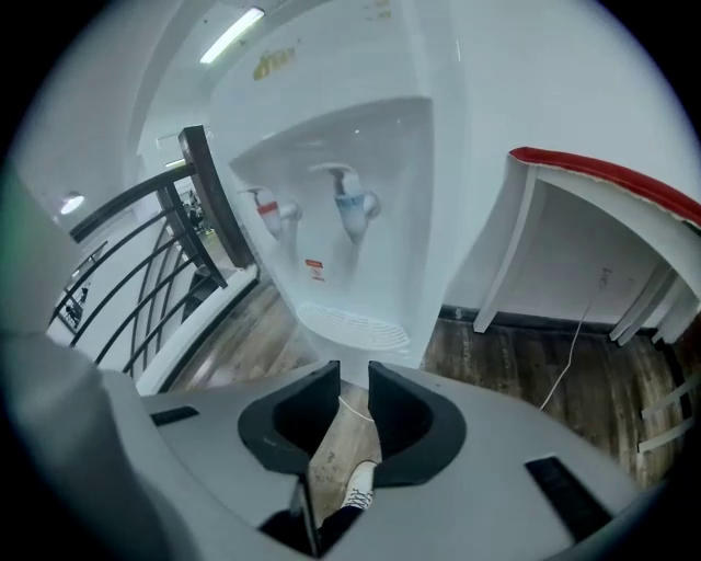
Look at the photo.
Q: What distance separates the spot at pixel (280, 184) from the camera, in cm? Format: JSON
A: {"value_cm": 16.9}
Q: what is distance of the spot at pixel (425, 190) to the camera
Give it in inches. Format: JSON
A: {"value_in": 4.2}
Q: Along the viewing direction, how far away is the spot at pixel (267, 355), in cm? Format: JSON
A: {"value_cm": 75.0}
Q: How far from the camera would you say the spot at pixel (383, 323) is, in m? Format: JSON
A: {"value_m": 0.274}
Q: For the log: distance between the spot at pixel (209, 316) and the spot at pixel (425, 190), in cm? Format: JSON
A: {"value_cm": 135.3}
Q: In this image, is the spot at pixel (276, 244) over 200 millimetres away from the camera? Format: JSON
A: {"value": true}
